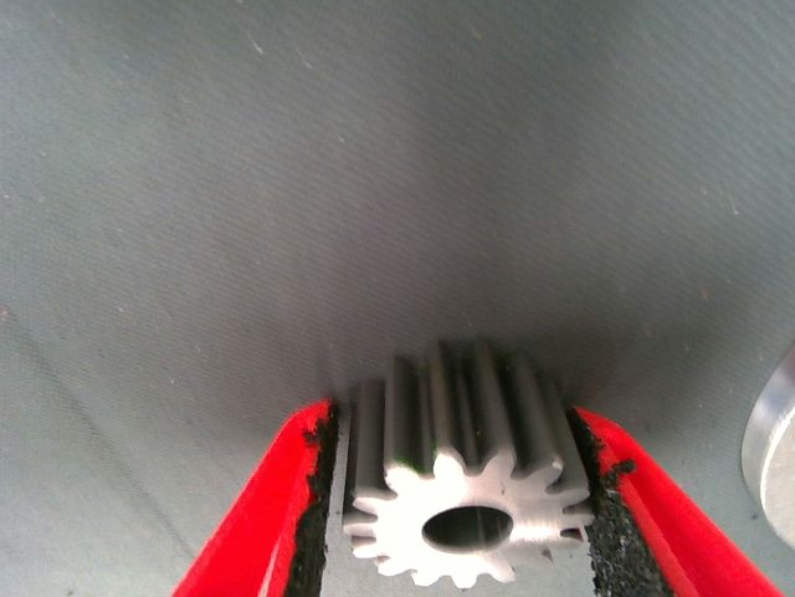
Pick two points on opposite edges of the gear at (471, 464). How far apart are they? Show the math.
Real span: about 3.6 cm
Edge pixels: (347, 468), (580, 461)
Span in the image = sqrt((580 - 347)^2 + (468 - 461)^2) = 233 px
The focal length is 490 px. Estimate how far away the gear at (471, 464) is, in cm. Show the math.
Depth = focal length * real span / span in the image = 490 * 3.6 / 233 = 7.6 cm
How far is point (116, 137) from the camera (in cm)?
6.5
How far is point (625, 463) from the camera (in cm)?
7.5
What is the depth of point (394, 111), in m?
0.07
